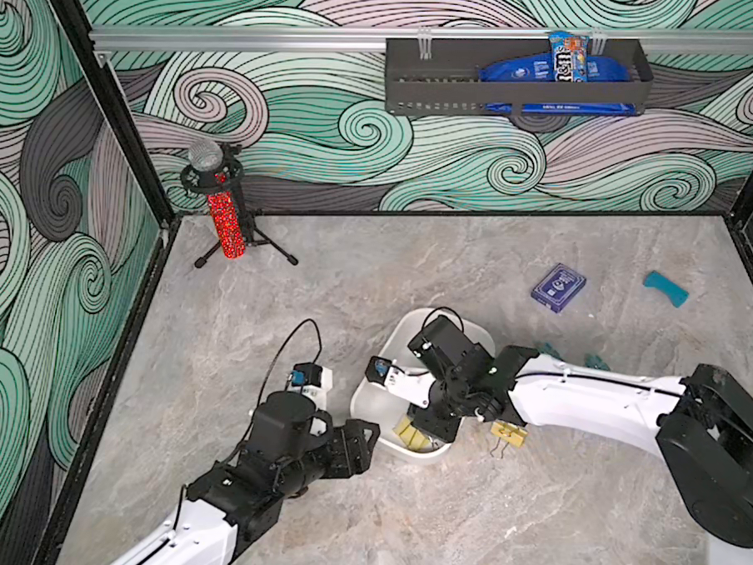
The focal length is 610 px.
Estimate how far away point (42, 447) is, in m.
0.887
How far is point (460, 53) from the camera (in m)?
0.966
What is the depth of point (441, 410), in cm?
78.0
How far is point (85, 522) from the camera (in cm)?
84.8
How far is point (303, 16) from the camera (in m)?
0.952
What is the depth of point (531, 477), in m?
0.891
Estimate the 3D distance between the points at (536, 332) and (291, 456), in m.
0.528
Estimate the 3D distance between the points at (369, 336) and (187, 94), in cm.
53.5
